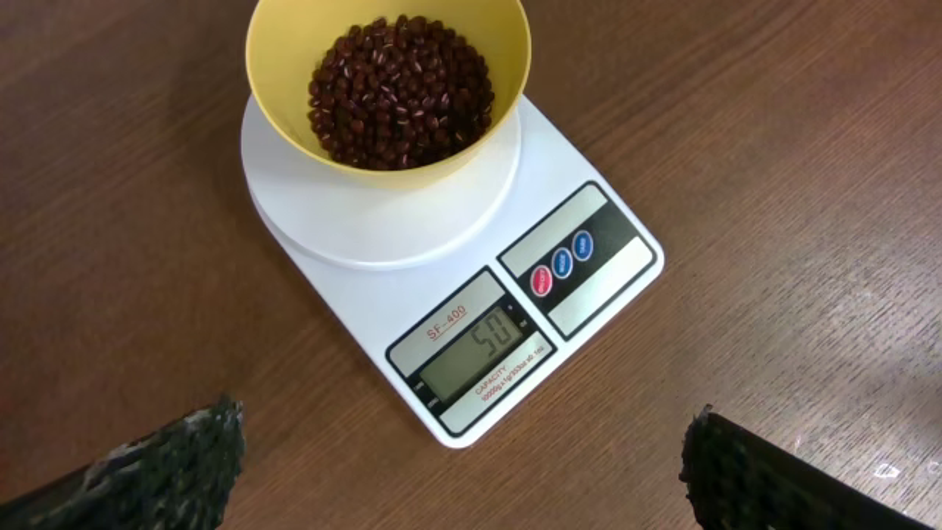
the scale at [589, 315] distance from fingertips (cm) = 16.2
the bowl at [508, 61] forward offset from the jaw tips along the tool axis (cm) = 16.9
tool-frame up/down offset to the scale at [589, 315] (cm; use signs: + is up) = -5.8
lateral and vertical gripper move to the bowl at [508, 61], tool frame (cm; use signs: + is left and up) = [-1.7, 6.0]
